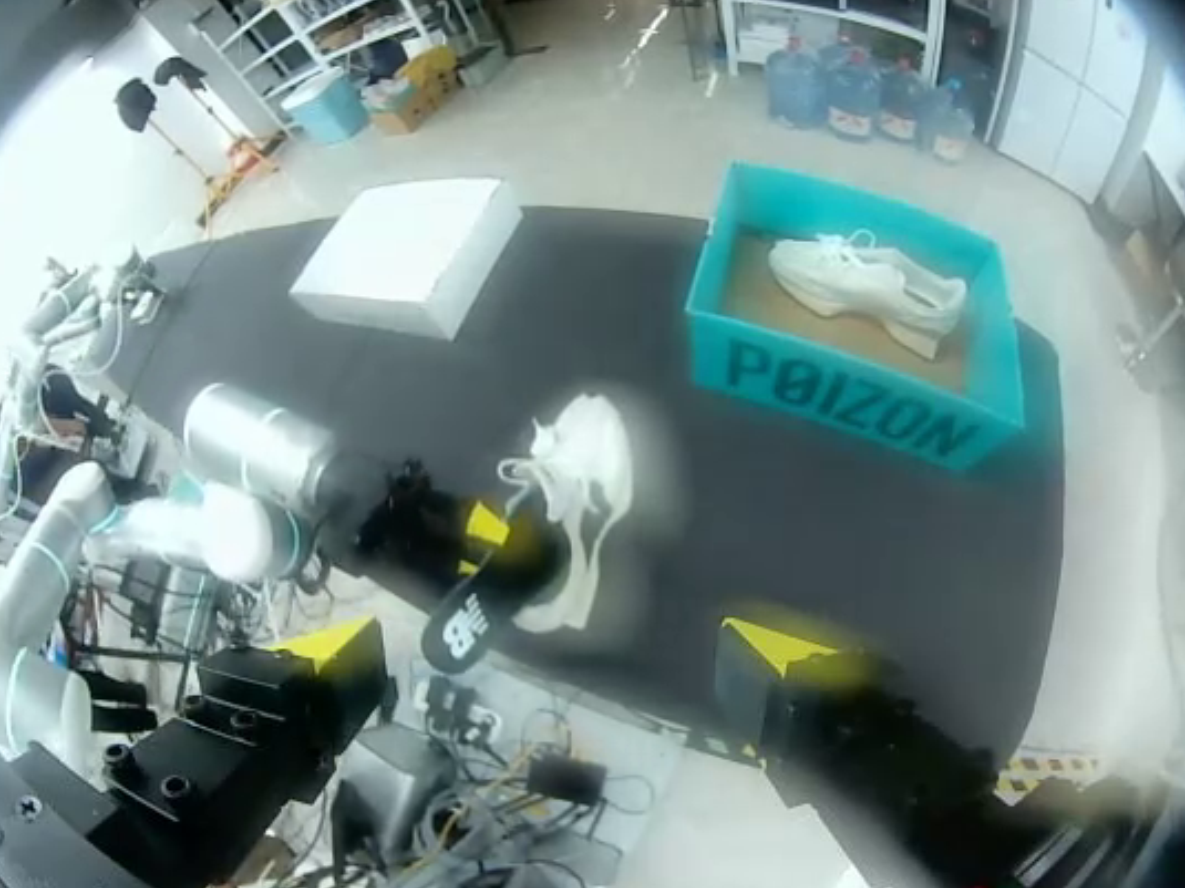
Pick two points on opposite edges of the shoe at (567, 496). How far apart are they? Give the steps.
Actual size ~ 25.7 cm
Edge pixels: (560, 412), (580, 628)
Apparent size = sqrt((580 - 560)**2 + (628 - 412)**2) = 217 px
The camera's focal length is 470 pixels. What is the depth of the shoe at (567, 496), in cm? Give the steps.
Depth = focal length * actual size / apparent size = 470 * 25.7 / 217 = 55.7 cm
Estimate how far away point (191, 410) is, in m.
0.406
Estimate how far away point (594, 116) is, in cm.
202.6
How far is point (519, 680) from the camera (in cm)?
114.8
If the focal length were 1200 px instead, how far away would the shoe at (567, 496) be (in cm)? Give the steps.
Depth = focal length * actual size / apparent size = 1200 * 25.7 / 217 = 142.1 cm
